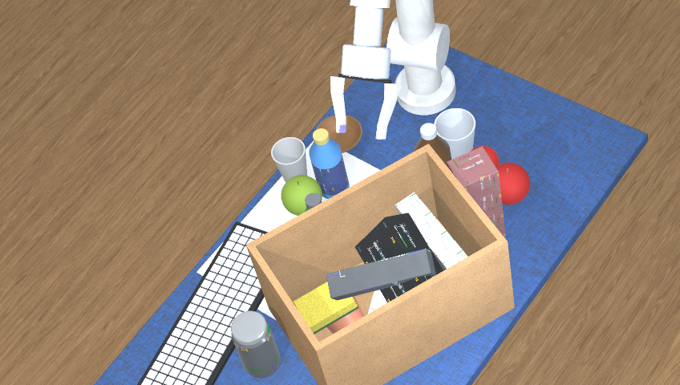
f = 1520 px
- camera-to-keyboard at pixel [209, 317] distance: 2.8 m.
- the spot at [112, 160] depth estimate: 4.2 m.
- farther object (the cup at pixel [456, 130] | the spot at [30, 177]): The spot at [30, 177].
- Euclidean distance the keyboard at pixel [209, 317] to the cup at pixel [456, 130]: 0.6 m.
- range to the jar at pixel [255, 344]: 2.7 m.
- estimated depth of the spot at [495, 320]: 2.8 m.
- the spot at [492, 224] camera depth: 2.6 m.
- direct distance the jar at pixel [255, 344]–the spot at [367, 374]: 0.2 m.
